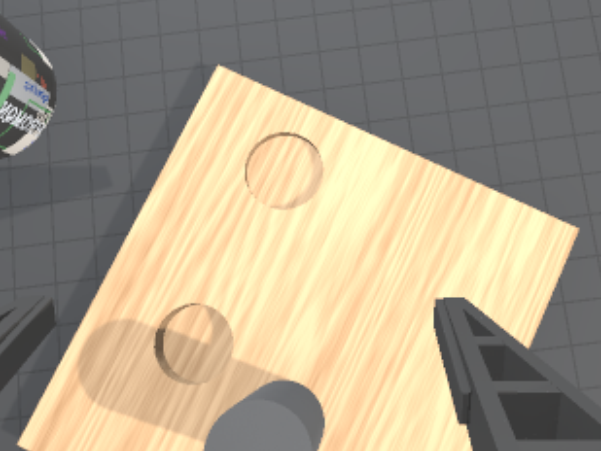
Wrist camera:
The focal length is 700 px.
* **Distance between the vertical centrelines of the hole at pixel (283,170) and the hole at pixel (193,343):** 8.1 centimeters
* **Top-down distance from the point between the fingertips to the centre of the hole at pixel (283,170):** 6.0 centimeters
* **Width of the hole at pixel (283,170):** 3.4 centimeters
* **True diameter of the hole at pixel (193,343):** 3.3 centimeters
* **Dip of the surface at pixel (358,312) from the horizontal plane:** 0 deg
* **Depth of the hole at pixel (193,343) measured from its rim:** 1.3 centimeters
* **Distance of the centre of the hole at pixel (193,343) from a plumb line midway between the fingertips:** 4.4 centimeters
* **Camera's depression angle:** 81 deg
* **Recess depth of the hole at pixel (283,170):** 0.6 centimeters
